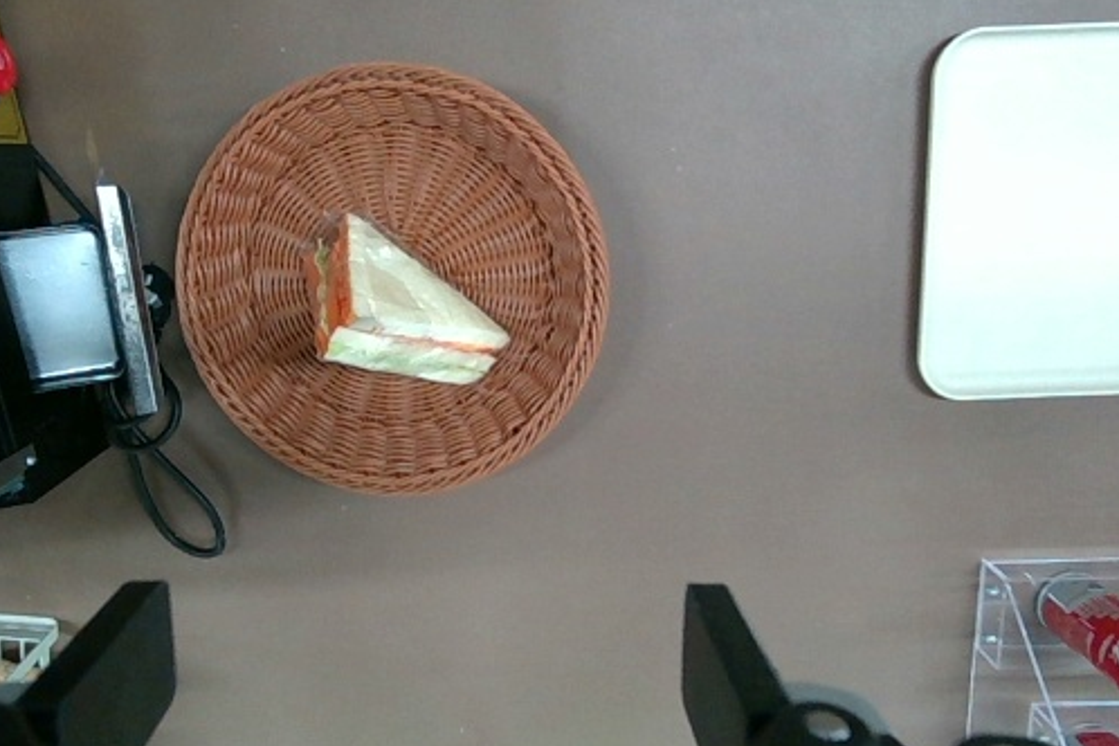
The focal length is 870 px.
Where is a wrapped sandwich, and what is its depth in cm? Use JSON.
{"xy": [401, 306], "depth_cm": 54.4}
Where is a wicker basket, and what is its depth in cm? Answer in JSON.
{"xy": [551, 351], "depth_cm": 61.6}
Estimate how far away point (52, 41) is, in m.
0.61
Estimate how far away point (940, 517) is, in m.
0.67
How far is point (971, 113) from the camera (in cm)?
60.8
